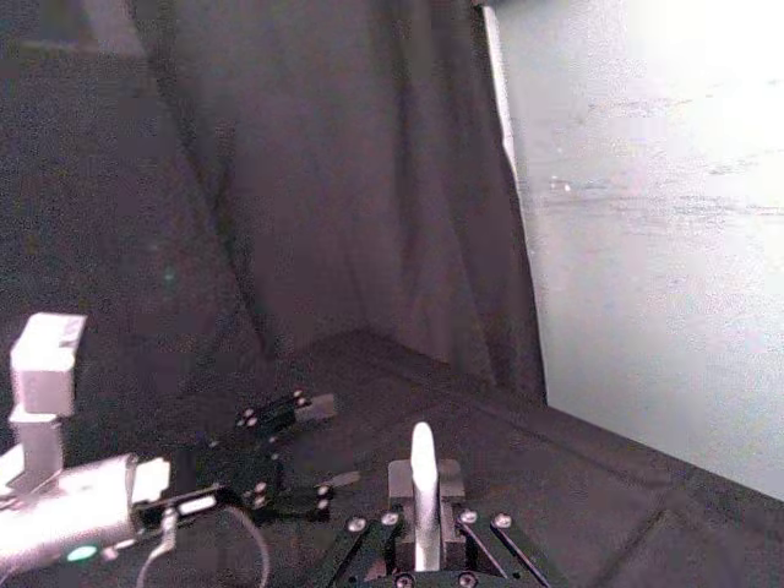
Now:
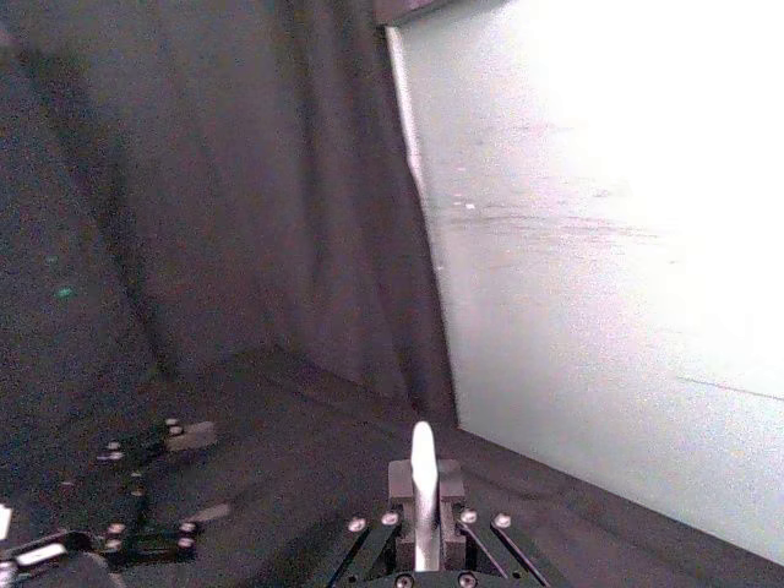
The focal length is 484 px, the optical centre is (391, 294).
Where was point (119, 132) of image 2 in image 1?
[230, 124]
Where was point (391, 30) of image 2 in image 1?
[488, 10]
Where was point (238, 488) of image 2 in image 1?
[350, 458]
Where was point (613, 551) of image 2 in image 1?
[755, 538]
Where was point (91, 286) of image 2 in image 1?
[204, 268]
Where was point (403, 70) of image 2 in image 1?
[498, 52]
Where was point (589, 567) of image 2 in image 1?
[729, 552]
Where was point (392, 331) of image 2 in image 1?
[481, 316]
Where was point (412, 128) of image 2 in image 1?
[505, 110]
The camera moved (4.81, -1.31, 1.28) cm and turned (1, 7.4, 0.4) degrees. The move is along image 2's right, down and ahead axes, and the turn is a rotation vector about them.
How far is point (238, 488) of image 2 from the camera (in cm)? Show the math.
Same point in image 1: (350, 458)
Lens distortion: small
Corrected for the turn = (350, 458) rotated by (-1, -7.4, -0.4) degrees = (287, 471)
Parallax in x = 287 - 238 = 49 px
Pixels from centre = 287 - 391 = -104 px
Depth = (focal length * move right - pixels from centre * move ahead) / parallax = (484 * 4.81 - (-104) * 1.28) / 49 = (2328.04 - (-133.12)) / 49 = 2461.16 / 49 = 50.2 cm
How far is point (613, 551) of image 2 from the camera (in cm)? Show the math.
Same point in image 1: (755, 538)
Lens distortion: small
Corrected for the turn = (755, 538) rotated by (-1, -7.4, -0.4) degrees = (669, 526)
Parallax in x = 669 - 613 = 56 px
Pixels from centre = 669 - 391 = 278 px
Depth = (focal length * move right - pixels from centre * move ahead) / parallax = (484 * 4.81 - 278 * 1.28) / 56 = (2328.04 - 355.84) / 56 = 1972.2 / 56 = 35.2 cm
